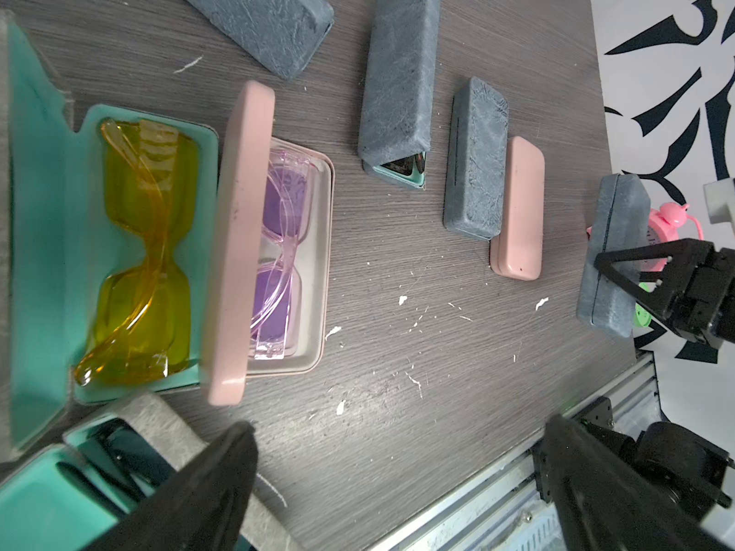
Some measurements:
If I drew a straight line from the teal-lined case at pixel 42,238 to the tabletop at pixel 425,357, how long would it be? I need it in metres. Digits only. 0.283
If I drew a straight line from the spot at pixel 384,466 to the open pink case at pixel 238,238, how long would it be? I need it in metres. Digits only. 0.234
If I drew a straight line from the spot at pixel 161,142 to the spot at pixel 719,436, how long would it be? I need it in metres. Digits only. 0.894
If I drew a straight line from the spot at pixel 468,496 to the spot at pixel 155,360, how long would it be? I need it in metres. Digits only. 0.323
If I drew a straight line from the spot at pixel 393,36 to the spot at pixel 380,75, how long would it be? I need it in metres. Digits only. 0.031
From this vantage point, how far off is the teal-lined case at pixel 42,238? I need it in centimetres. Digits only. 17.6
